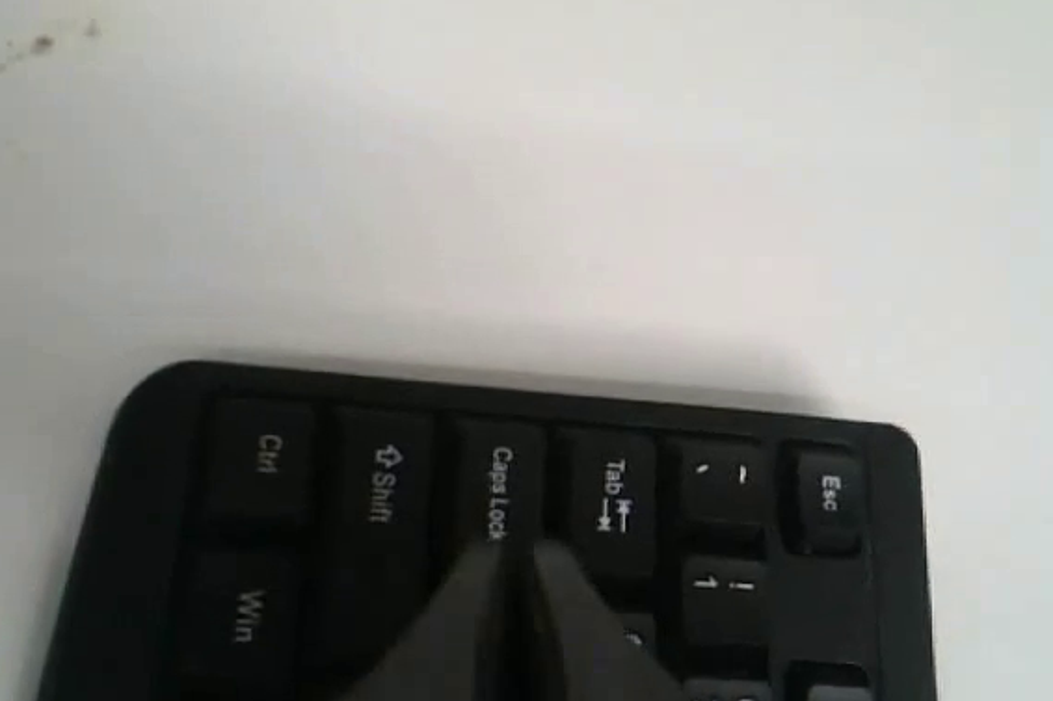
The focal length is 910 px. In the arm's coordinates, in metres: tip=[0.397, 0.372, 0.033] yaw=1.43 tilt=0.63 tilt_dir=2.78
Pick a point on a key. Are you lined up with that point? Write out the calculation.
Key: at (263, 439)
Going straight down, the gripper lands at: (469, 650)
Error right in the picture ~ -0.036 m
Error up in the picture ~ 0.032 m
Picture right, in the arm's axes = (cos(yaw), sin(yaw)) = (cos(1.43), sin(1.43)) = (0.140, 0.990)
Picture up, in the arm's axes = (-sin(yaw), cos(yaw)) = (-0.990, 0.140)
Move = error right * picture right + error up * picture up = -0.036 * (0.140, 0.990) + 0.032 * (-0.990, 0.140) = (-0.037, -0.031) m
Goal = tip + move = (0.397, 0.372) + (-0.037, -0.031) = (0.360, 0.341) m
Distance to move = sqrt((-0.037)**2 + (-0.031)**2) = 0.048 m
Lined up (within 0.02 m)? 0.048 >= 0.02, so no
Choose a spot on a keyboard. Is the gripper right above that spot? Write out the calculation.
Keyboard: at (278, 514)
Going straight down, the gripper lands at: (469, 650)
Error right in the picture ~ -0.033 m
Error up in the picture ~ 0.021 m
Picture right, in the arm's axes = (cos(yaw), sin(yaw)) = (cos(1.43), sin(1.43)) = (0.140, 0.990)
Picture up, in the arm's axes = (-sin(yaw), cos(yaw)) = (-0.990, 0.140)
Move = error right * picture right + error up * picture up = -0.033 * (0.140, 0.990) + 0.021 * (-0.990, 0.140) = (-0.025, -0.030) m
Goal = tip + move = (0.397, 0.372) + (-0.025, -0.030) = (0.372, 0.342) m
Distance to move = sqrt((-0.025)**2 + (-0.030)**2) = 0.039 m
Lined up (within 0.02 m)? 0.039 >= 0.02, so no
